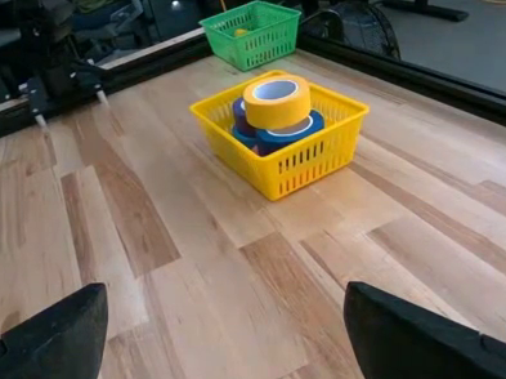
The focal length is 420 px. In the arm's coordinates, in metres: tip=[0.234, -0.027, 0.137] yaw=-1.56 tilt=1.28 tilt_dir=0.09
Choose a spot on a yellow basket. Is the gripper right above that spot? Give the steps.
Yellow basket: at (301, 163)
Going straight down, the gripper lands: below the image
Error right in the image ≈ 0.054 m
Error up in the image ≈ 0.242 m
Image right, in the arm's axes = (cos(yaw), sin(yaw)) = (cos(-1.56), sin(-1.56)) = (0.011, -1.000)
Image up, in the arm's axes = (-sin(yaw), cos(yaw)) = (1.000, 0.011)
Move = error right * image right + error up * image up = 0.054 * (0.011, -1.000) + 0.242 * (1.000, 0.011) = (0.243, -0.051) m
Goal = tip + move = (0.234, -0.027) + (0.243, -0.051) = (0.477, -0.078) m
Length of the move = sqrt(0.243^2 + (-0.051)^2) = 0.248 m
Lined up (within 0.02 m)? 0.248 >= 0.02, so no
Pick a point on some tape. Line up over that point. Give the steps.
Tape: at (278, 96)
Going straight down, the gripper lands: below the image
Error right in the image ≈ 0.050 m
Error up in the image ≈ 0.307 m
Image right, in the arm's axes = (cos(yaw), sin(yaw)) = (cos(-1.56), sin(-1.56)) = (0.011, -1.000)
Image up, in the arm's axes = (-sin(yaw), cos(yaw)) = (1.000, 0.011)
Move = error right * image right + error up * image up = 0.050 * (0.011, -1.000) + 0.307 * (1.000, 0.011) = (0.308, -0.047) m
Goal = tip + move = (0.234, -0.027) + (0.308, -0.047) = (0.542, -0.074) m
Length of the move = sqrt(0.308^2 + (-0.047)^2) = 0.312 m
Lined up before moving (within 0.02 m)? 0.312 >= 0.02, so no
